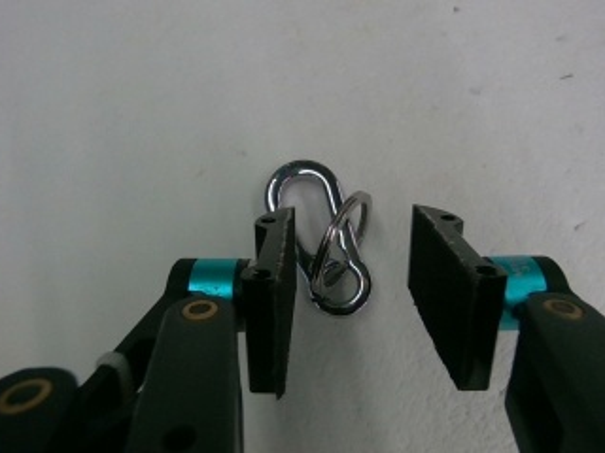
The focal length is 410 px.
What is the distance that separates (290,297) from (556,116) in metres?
0.112

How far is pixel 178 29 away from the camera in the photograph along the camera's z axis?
140 mm

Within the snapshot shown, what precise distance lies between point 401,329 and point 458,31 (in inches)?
4.09

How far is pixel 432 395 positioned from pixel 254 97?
107mm

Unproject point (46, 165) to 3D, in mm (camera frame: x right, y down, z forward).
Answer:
(-80, -19, 130)

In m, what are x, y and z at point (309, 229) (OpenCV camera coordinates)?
(0.002, 0.001, 0.126)

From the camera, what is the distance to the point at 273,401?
0.117 metres

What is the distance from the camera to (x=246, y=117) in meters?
0.134

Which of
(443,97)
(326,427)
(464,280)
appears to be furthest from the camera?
(443,97)

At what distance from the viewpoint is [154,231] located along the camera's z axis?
0.413 feet

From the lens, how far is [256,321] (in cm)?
7.2

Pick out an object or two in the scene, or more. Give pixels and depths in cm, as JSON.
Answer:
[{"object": "metal carabiner clip", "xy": [312, 227], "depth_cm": 12.6}]

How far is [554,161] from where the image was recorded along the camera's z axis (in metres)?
0.131

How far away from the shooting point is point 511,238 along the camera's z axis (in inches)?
4.96

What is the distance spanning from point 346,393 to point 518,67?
0.399 ft

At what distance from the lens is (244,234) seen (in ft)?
0.413

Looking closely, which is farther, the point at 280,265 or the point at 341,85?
the point at 341,85

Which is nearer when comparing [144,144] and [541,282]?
[541,282]
